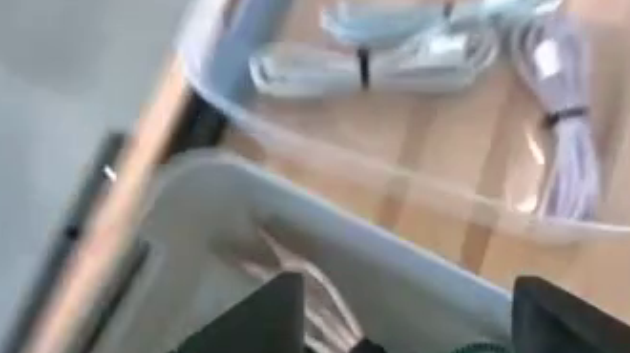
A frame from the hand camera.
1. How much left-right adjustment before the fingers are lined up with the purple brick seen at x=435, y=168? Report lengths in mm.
I don't see the purple brick anywhere in the frame.
2. Can you see the gray bin? (yes/no)
Yes.
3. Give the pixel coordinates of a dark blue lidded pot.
This photo doesn't show any dark blue lidded pot.
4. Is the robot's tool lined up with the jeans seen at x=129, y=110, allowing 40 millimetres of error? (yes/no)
This photo doesn't show any jeans.
